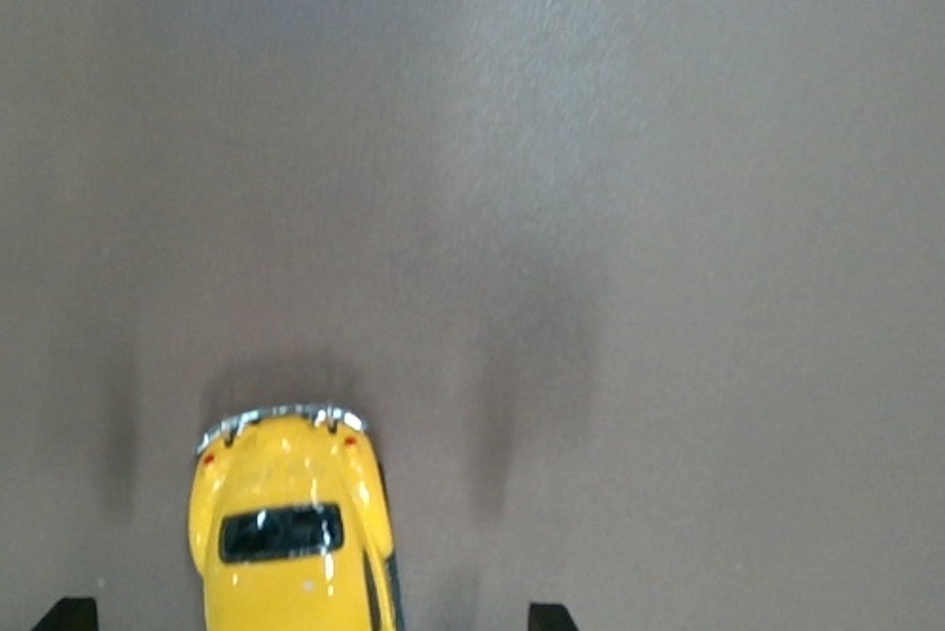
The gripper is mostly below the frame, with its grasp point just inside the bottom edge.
Q1. Vertical misalignment, gripper frame, to the yellow car at (290, 529): how much and which way?
A1. up by 2.4 centimetres

Q2. Could you work out how far sideways the hand must move to line up with the yellow car at (290, 529)?
A2. left by 0.5 centimetres

Q3. What's the distance from my viewpoint to the yellow car at (290, 529)?
A3. 15.3 centimetres

